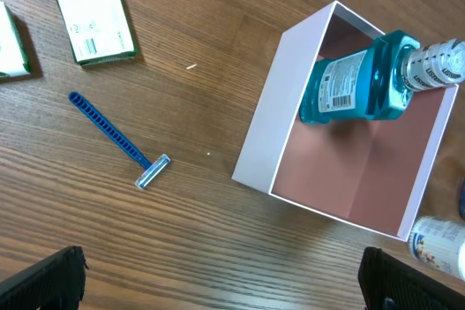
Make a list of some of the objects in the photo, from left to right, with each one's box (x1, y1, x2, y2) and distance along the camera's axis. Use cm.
green and white box: [57, 0, 137, 65]; 26.0 cm
blue razor: [69, 92, 170, 189]; 29.9 cm
white open box: [233, 2, 458, 241]; 38.9 cm

